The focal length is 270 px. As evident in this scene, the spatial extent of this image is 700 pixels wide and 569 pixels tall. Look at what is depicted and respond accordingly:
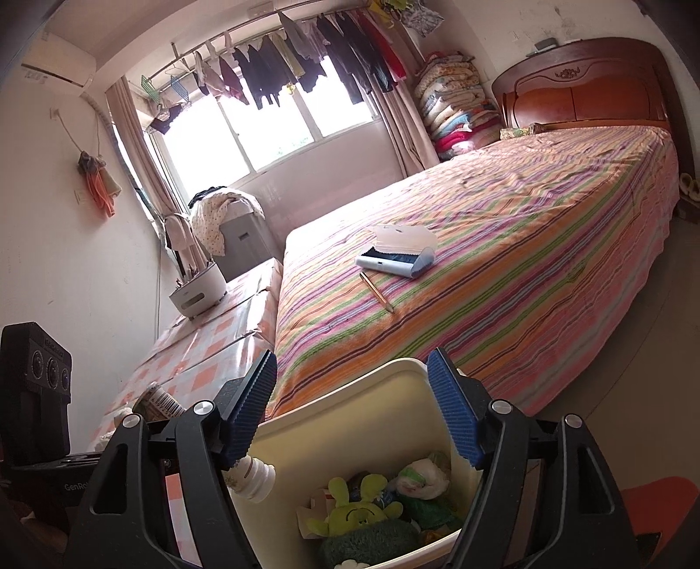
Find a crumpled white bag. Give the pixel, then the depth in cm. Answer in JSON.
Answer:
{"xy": [425, 477], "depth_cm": 22.3}

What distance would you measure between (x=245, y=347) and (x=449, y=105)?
2.460m

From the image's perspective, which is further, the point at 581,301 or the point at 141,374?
the point at 141,374

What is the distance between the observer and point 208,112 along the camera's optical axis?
2.110m

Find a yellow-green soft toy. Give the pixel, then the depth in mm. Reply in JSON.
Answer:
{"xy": [355, 512], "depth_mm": 196}

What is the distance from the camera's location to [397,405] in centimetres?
23.5

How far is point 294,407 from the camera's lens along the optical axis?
0.289 m

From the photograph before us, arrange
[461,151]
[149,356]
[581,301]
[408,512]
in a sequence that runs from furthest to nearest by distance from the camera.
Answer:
[461,151] > [149,356] > [581,301] > [408,512]

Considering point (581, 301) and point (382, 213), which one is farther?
point (382, 213)

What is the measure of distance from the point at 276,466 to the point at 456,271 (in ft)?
1.042

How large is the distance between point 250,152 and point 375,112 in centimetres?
140.2

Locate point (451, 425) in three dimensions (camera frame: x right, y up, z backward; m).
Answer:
(0.036, -0.050, -0.083)

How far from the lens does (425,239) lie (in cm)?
36.3

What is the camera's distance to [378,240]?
0.466m

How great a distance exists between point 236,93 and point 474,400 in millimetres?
2643

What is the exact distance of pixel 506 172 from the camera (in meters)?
0.693

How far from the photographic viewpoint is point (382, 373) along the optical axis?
0.236m

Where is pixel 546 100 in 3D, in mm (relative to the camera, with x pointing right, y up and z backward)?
(1406, 1347, -1190)

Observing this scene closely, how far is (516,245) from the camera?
33.0 centimetres
